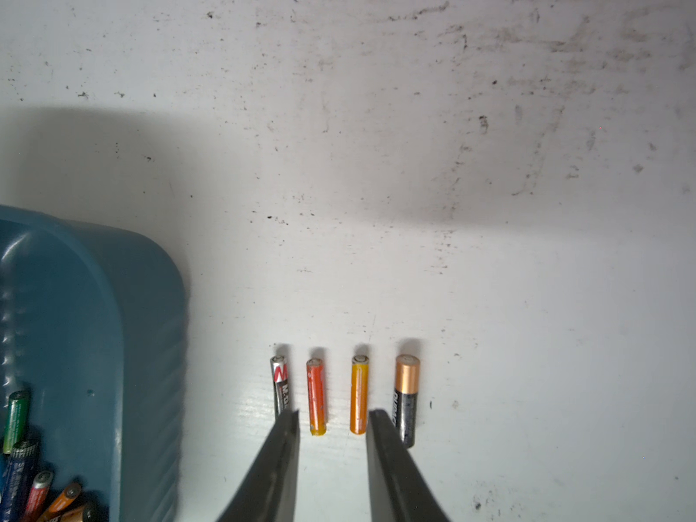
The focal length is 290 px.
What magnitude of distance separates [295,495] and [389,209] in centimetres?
13.2

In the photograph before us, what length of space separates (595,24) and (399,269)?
150 millimetres

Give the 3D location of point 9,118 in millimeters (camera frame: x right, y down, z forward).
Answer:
(-225, -88, 176)

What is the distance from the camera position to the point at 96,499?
0.200 meters

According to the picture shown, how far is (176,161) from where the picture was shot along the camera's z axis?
0.571 feet

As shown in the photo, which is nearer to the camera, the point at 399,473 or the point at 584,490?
the point at 399,473

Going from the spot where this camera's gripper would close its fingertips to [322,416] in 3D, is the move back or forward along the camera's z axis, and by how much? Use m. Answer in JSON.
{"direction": "forward", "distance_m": 0.085}

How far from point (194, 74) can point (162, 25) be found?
3.3 cm

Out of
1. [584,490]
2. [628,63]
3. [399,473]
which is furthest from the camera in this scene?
[584,490]

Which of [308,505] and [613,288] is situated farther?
[308,505]

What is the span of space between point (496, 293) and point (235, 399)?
173mm

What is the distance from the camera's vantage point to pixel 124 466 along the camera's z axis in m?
0.127

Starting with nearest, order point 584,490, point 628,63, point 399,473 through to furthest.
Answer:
point 399,473, point 628,63, point 584,490

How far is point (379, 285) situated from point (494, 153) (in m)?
0.092

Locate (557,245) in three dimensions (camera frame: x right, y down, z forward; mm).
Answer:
(113, -8, 170)

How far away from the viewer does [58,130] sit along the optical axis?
17.6 centimetres

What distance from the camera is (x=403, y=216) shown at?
0.563 feet

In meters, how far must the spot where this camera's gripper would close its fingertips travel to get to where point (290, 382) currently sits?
0.098

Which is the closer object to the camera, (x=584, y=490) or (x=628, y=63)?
(x=628, y=63)

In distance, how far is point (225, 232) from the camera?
0.177 metres

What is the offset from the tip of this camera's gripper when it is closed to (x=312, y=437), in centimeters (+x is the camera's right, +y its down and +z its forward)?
(-1.7, 5.6, 9.4)

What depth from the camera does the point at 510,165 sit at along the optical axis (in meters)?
0.166

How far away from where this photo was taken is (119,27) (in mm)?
168

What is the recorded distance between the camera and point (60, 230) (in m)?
0.115

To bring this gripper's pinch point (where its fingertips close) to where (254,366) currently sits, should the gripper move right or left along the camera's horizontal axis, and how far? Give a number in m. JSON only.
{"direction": "left", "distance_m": 0.054}

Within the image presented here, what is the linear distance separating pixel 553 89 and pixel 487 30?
0.045 meters

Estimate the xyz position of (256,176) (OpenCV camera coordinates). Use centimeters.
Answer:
(-5.6, -4.8, 17.3)
